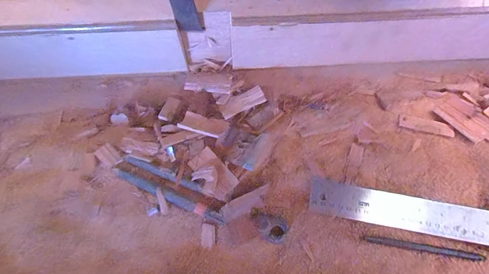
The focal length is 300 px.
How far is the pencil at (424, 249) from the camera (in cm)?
32.7
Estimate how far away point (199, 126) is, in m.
0.381
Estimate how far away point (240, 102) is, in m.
0.391
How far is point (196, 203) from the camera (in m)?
0.344
